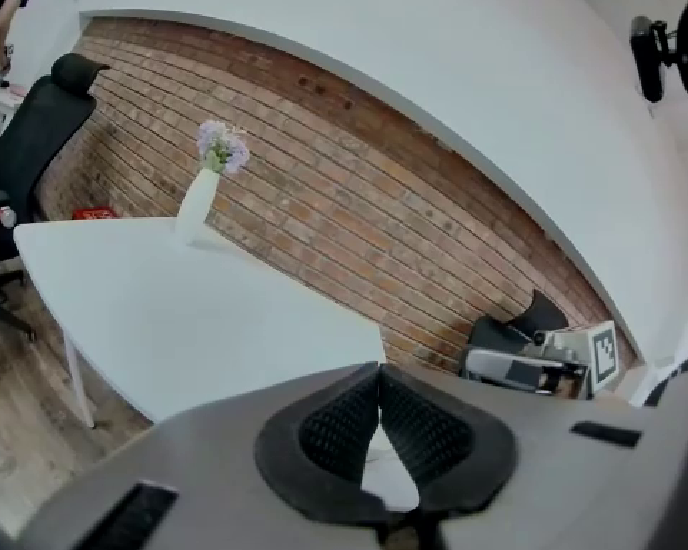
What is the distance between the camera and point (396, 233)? 72.6cm
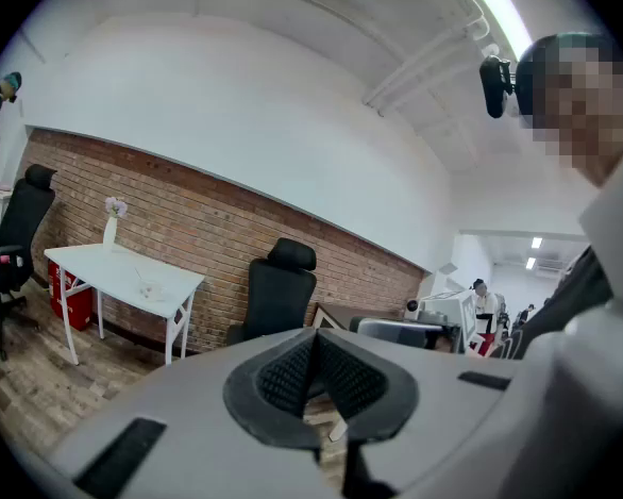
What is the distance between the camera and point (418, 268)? 201.3cm
